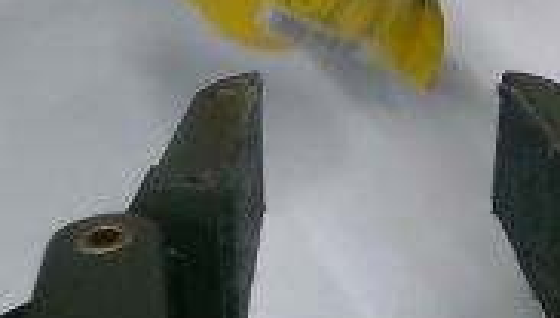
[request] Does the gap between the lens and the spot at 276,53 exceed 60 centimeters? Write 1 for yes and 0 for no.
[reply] 0
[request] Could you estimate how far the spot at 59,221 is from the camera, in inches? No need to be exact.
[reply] Approximately 9 inches.
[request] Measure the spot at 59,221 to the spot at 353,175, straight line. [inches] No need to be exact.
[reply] Approximately 4 inches.
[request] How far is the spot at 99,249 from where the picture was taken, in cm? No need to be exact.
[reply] Approximately 7 centimeters.
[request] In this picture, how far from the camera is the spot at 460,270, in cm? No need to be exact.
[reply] Approximately 19 centimeters.
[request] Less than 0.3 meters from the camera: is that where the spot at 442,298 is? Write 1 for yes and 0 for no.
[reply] 1
